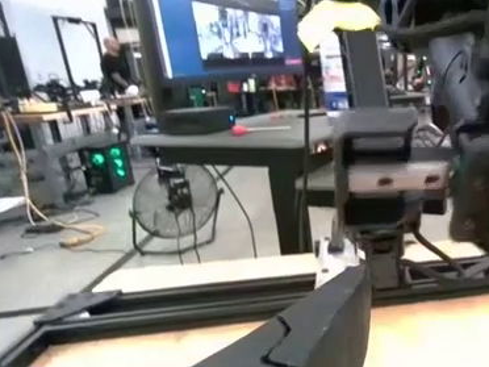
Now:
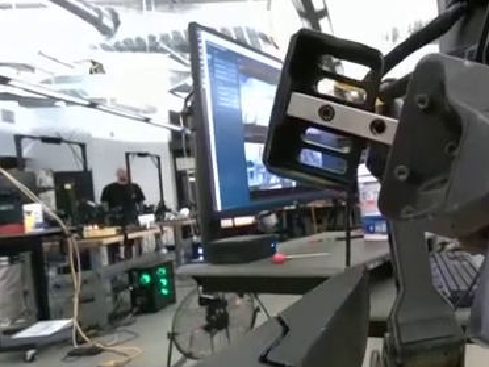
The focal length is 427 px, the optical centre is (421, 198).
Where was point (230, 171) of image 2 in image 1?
[179, 37]
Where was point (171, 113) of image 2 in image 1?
out of view
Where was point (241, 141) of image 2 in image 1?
[188, 1]
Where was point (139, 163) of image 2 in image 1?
[72, 31]
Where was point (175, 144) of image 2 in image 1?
[112, 11]
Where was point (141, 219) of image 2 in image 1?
[83, 95]
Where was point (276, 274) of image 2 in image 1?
[237, 145]
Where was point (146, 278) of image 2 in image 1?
[99, 158]
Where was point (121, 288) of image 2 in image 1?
[73, 168]
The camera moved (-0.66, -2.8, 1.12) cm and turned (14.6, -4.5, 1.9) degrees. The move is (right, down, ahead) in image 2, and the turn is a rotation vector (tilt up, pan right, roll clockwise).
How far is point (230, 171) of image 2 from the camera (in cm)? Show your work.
In image 1: (179, 37)
Lens distortion: small
Corrected for the turn = (179, 37) rotated by (-14.6, 4.5, -1.9) degrees = (230, 163)
Disparity in y = 163 - 171 = -8 px, too small to triangulate
Depth by eye: about 98.0 cm
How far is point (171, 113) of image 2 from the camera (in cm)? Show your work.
In image 1: out of view, so can't triangulate
Depth by eye: about 494.2 cm
